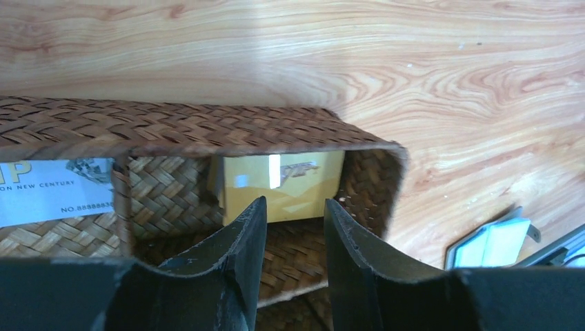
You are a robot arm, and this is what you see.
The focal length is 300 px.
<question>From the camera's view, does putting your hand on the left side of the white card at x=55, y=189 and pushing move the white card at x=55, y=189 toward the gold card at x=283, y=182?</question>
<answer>yes</answer>
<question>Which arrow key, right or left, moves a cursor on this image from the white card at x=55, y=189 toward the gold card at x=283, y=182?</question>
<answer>right</answer>
